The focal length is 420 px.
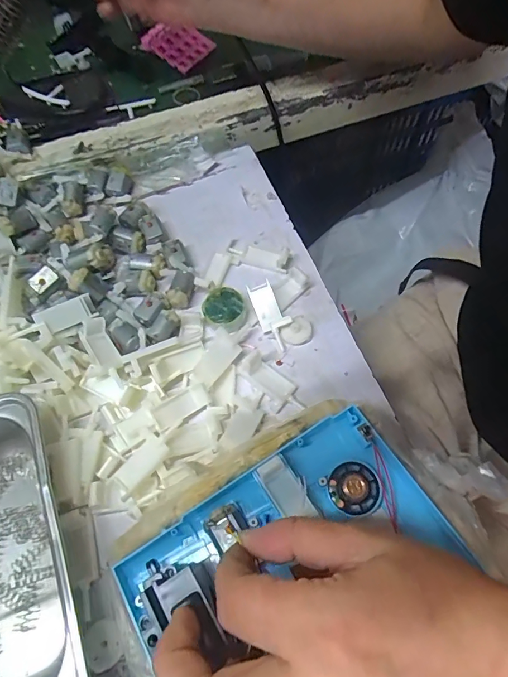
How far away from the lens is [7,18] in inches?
17.68

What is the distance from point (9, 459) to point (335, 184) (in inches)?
35.76

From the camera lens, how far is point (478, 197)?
619 millimetres

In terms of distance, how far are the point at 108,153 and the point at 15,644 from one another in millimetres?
391

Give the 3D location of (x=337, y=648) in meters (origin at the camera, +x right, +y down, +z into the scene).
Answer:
(0.028, 0.102, 0.138)

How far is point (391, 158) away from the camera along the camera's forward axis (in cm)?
101.1

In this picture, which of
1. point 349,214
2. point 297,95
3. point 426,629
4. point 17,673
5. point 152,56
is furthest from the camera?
point 349,214

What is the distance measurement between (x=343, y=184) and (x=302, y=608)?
3.232 feet

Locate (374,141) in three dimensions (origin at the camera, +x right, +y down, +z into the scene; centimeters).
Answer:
(27.6, -45.0, 95.3)

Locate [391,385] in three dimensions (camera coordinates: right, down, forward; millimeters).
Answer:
(119, 40, 360)

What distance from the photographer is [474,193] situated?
61.9cm

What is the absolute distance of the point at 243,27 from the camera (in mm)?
365

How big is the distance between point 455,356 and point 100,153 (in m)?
0.38

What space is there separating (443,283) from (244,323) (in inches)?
8.28

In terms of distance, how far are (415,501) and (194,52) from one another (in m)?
0.51

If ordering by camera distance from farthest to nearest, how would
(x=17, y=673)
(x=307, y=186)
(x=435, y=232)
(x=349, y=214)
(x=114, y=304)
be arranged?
(x=307, y=186) → (x=349, y=214) → (x=435, y=232) → (x=114, y=304) → (x=17, y=673)

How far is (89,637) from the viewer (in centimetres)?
23.4

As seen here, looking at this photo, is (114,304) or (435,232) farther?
(435,232)

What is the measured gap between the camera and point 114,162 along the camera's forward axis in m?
0.40

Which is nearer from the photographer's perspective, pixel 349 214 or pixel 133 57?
pixel 133 57

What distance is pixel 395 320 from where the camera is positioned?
40.4 centimetres

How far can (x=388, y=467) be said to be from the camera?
0.24 meters
